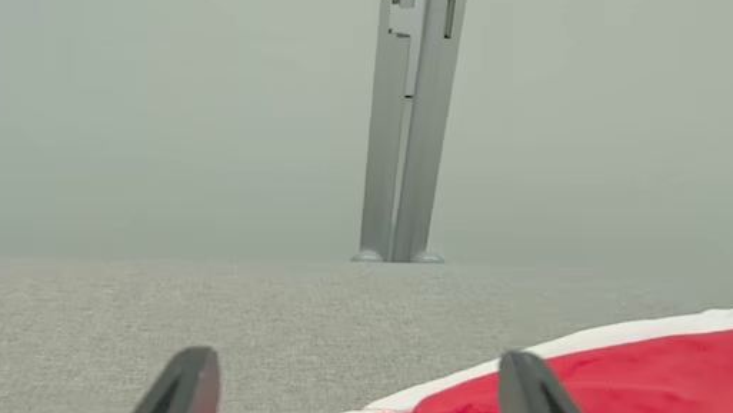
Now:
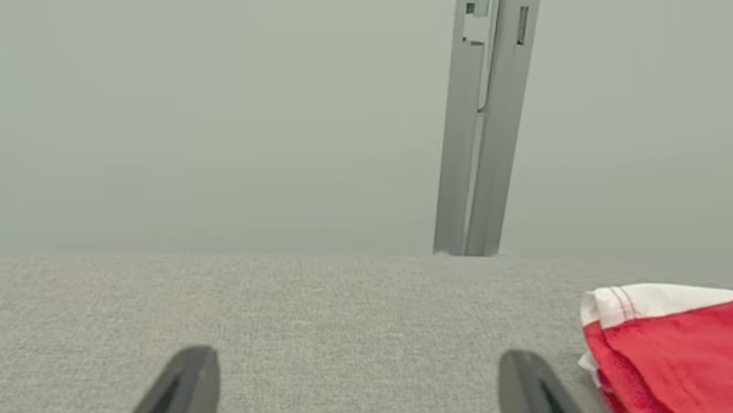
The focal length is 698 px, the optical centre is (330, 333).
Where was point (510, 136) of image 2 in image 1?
[437, 132]
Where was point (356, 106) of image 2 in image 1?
[277, 98]
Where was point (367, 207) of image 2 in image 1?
[291, 204]
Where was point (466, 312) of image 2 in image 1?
[385, 329]
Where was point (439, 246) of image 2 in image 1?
[365, 244]
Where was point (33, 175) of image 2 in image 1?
out of view
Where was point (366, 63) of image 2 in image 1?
[287, 53]
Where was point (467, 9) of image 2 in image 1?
out of view
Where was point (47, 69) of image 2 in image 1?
out of view
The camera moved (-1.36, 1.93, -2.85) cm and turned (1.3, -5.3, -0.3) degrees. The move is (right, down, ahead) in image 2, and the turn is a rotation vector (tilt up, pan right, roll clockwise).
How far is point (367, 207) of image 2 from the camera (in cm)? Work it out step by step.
Same point in image 1: (291, 204)
Lens distortion: small
With the camera's turn undone = (291, 204) rotated by (-1.3, 5.3, 0.3) degrees = (356, 220)
Disparity in y = 220 - 207 = 13 px
Pixels from centre = 220 - 333 = -113 px
Depth = (focal length * move down - pixels from centre * move ahead) / disparity = (698 * 1.93 - (-113) * (-2.85)) / 13 = (1347.14 - 322.05) / 13 = 1025.09 / 13 = 78.9 cm
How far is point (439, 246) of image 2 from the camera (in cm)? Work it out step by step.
Same point in image 1: (365, 244)
Lens distortion: small
With the camera's turn undone = (365, 244) rotated by (-1.3, 5.3, 0.3) degrees = (430, 260)
Disparity in y = 260 - 246 = 14 px
Pixels from centre = 260 - 333 = -73 px
Depth = (focal length * move down - pixels from centre * move ahead) / disparity = (698 * 1.93 - (-73) * (-2.85)) / 14 = (1347.14 - 208.05) / 14 = 1139.09 / 14 = 81.4 cm
